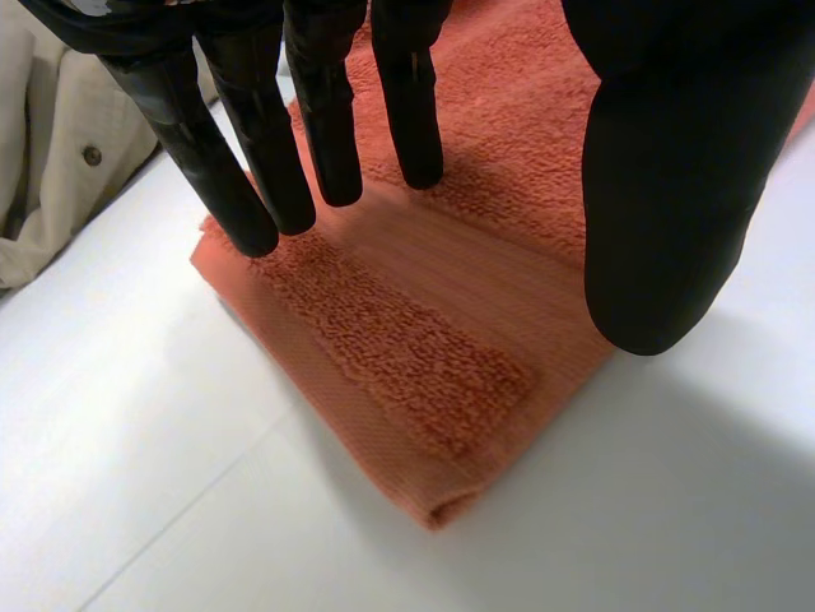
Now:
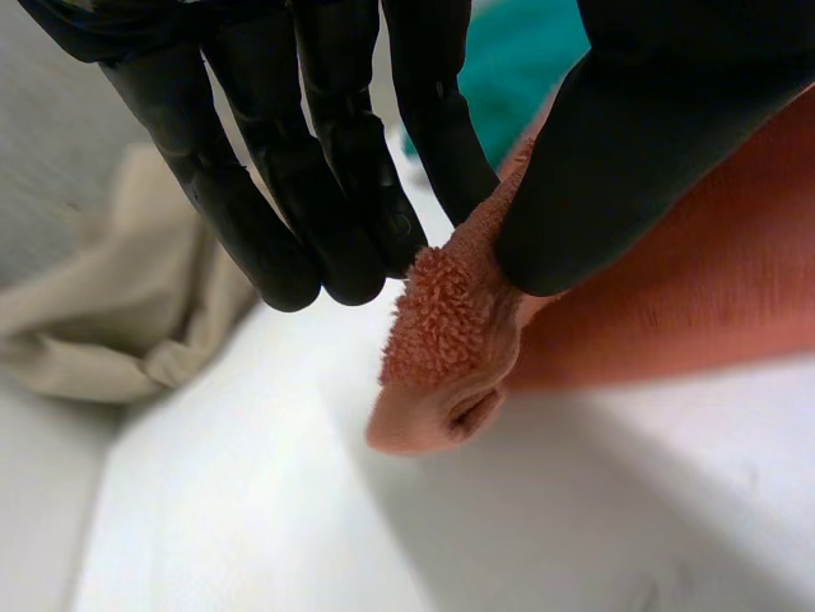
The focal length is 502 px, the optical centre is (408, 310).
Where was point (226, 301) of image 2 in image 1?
[67, 193]
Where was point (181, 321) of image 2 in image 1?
[10, 215]
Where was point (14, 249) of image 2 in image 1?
out of view
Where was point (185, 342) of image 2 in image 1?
[17, 239]
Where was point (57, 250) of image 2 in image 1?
out of view
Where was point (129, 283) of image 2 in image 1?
out of view
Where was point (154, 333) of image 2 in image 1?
out of view
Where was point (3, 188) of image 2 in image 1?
out of view
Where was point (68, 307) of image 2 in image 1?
out of view
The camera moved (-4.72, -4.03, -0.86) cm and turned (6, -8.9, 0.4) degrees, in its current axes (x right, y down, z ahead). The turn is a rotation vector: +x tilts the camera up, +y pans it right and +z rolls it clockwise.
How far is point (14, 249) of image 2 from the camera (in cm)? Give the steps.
Match in image 1: out of view, so can't triangulate
Depth by eye: about 53.8 cm
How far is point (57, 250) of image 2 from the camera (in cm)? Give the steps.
Match in image 1: out of view, so can't triangulate
Depth by eye: about 55.1 cm
